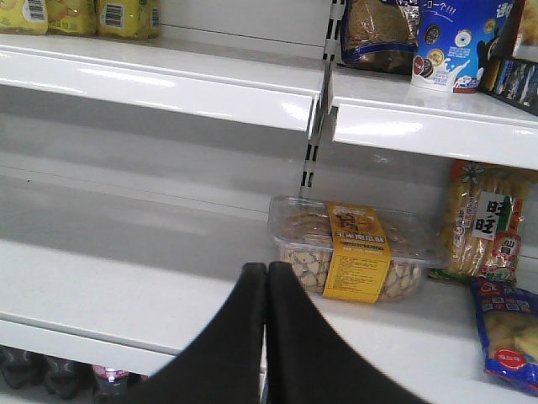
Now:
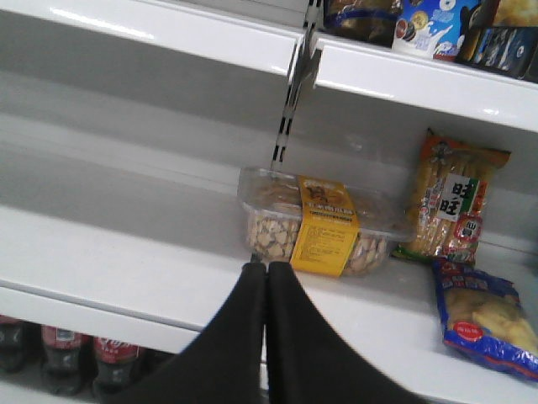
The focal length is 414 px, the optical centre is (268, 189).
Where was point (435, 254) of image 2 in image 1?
[473, 274]
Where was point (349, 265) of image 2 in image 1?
[384, 292]
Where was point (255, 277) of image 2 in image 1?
on the gripper
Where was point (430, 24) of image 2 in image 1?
[447, 61]
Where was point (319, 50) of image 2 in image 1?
[336, 107]
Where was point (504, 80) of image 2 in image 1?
[523, 123]
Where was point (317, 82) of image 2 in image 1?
[335, 138]
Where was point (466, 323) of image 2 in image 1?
[507, 350]
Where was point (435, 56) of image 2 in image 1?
[455, 90]
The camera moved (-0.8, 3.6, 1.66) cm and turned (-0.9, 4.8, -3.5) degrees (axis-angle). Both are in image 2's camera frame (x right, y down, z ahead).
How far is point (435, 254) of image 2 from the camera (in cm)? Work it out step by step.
Same point in image 1: (473, 274)
Lens distortion: small
With the camera's turn undone = (473, 274) rotated by (0.9, -4.8, 3.5) degrees = (426, 275)
Parallax in y = 275 - 254 = 21 px
Pixels from centre = 275 - 189 = 86 px
Depth = (focal length * move down - pixels from centre * move ahead) / parallax = (414 * 3.6 - 86 * 1.66) / 21 = (1490.4 - 142.76) / 21 = 1347.64 / 21 = 64.2 cm
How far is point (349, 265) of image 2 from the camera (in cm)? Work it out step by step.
Same point in image 1: (384, 292)
Lens distortion: small
With the camera's turn undone = (384, 292) rotated by (0.9, -4.8, 3.5) degrees = (341, 289)
Parallax in y = 289 - 265 = 24 px
Pixels from centre = 289 - 189 = 100 px
Depth = (focal length * move down - pixels from centre * move ahead) / parallax = (414 * 3.6 - 100 * 1.66) / 24 = (1490.4 - 166) / 24 = 1324.4 / 24 = 55.2 cm
